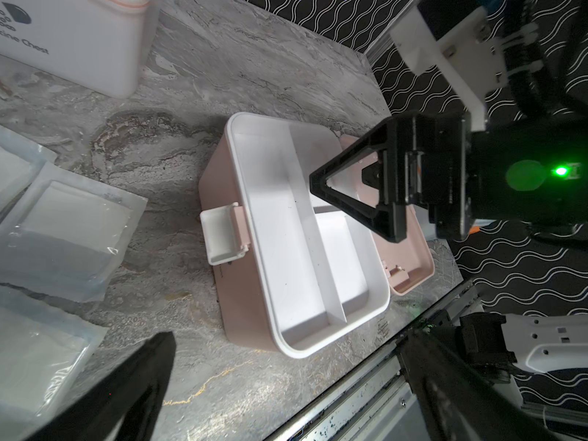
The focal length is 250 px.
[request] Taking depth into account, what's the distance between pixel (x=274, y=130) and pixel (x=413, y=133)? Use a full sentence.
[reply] Going straight from pixel (x=274, y=130) to pixel (x=413, y=133) covers 6.3 in.
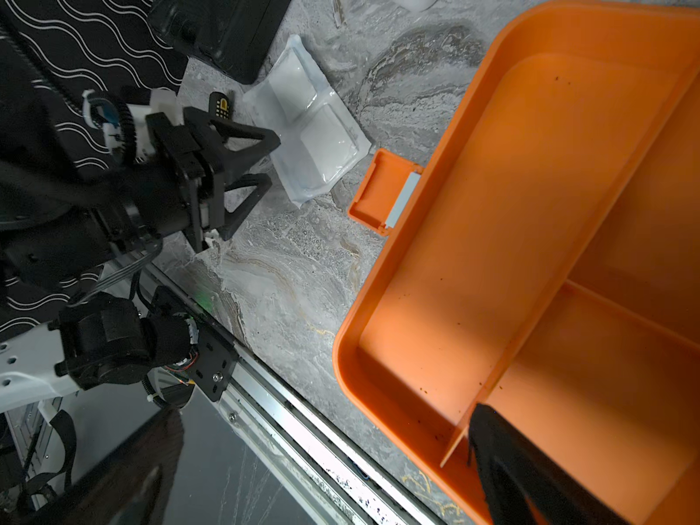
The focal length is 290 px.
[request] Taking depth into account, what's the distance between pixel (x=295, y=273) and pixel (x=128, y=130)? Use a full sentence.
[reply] Going straight from pixel (x=295, y=273) to pixel (x=128, y=130) covers 8.0 in.
